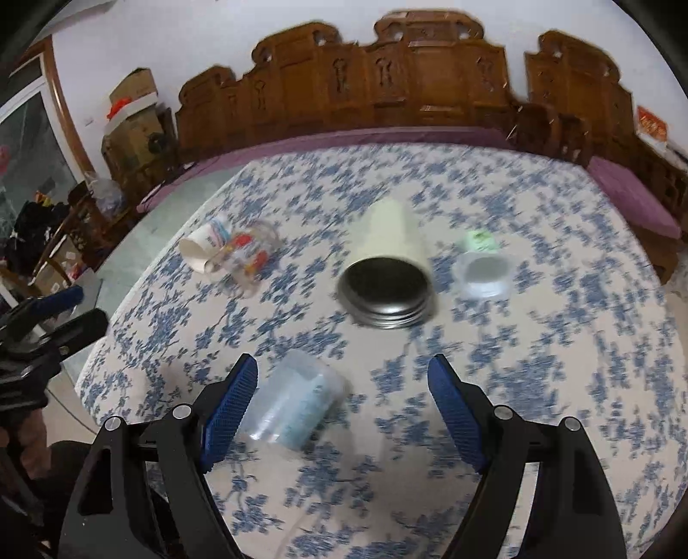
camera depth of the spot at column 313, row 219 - 16.8 inches.
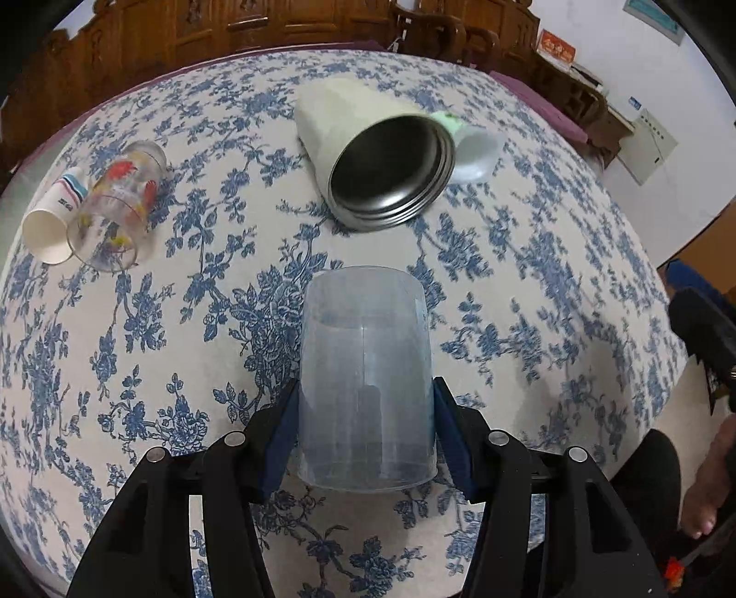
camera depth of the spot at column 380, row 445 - 3.4 inches.
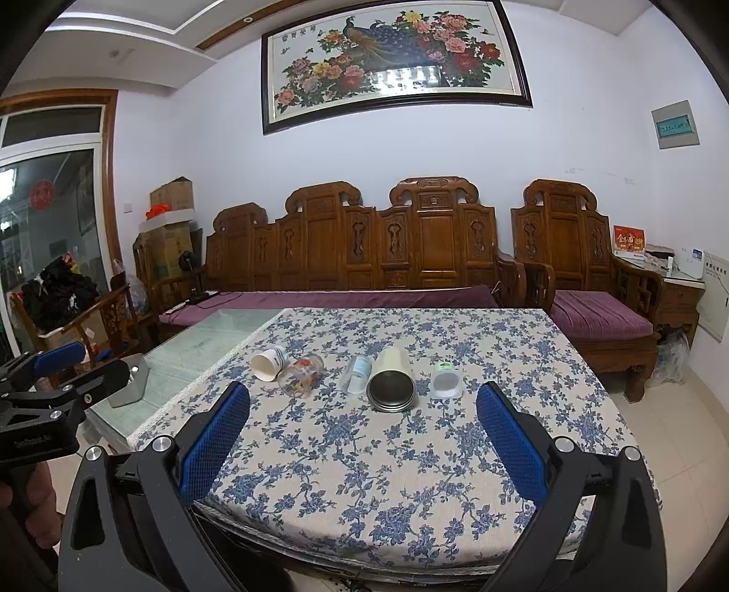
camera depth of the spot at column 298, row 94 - 58.8 inches.
